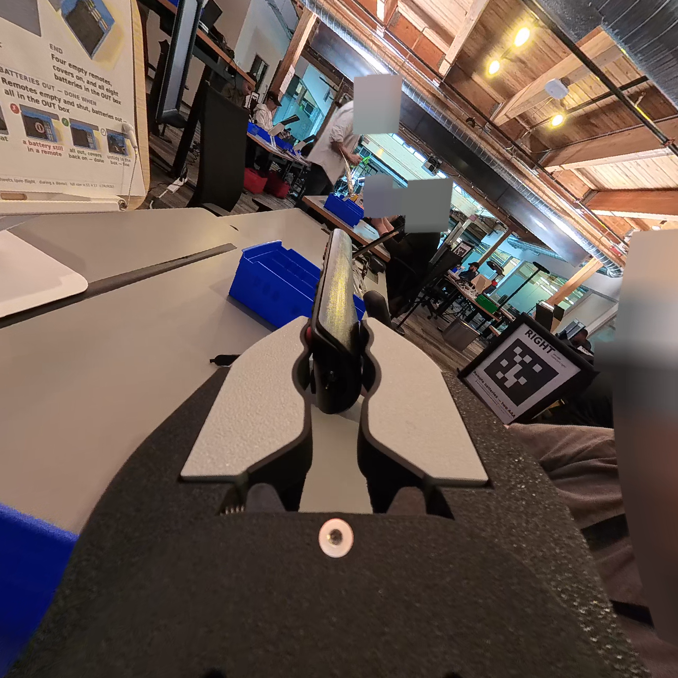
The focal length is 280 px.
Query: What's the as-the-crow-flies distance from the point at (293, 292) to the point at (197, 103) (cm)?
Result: 290.7 cm
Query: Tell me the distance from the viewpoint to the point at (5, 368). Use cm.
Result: 26.8 cm
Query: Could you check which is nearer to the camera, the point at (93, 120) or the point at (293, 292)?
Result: the point at (93, 120)
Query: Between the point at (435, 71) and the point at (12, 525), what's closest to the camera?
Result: the point at (12, 525)
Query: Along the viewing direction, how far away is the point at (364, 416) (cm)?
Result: 7.9 cm
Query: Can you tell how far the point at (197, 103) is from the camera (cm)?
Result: 242.8 cm
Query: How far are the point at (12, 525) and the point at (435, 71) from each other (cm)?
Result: 633.8 cm
